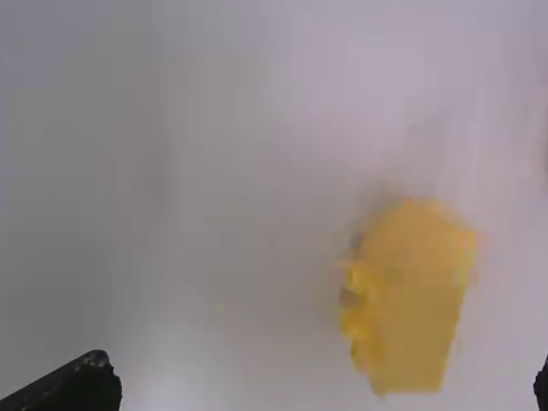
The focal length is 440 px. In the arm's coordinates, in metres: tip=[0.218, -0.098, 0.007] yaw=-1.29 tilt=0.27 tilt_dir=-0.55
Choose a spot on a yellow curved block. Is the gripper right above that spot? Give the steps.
Yellow curved block: at (405, 348)
Spot straight below the gripper: (296, 290)
Gap right in the picture ≈ 0.021 m
Gap up in the picture ≈ -0.002 m
Picture right, in the arm's axes = (cos(yaw), sin(yaw)) = (cos(-1.29), sin(-1.29)) = (0.277, -0.961)
Picture up, in the arm's axes = (-sin(yaw), cos(yaw)) = (0.961, 0.277)
Move = gap right · picture right + gap up · picture up = 0.021 · (0.277, -0.961) + (-0.002) · (0.961, 0.277) = (0.004, -0.021) m
New position = tip + move = (0.218, -0.098) + (0.004, -0.021) = (0.222, -0.119) m
Distance to move = √(0.004² + (-0.021)²) = 0.021 m
Lined up (within 0.02 m)? 0.021 ≥ 0.02, so no
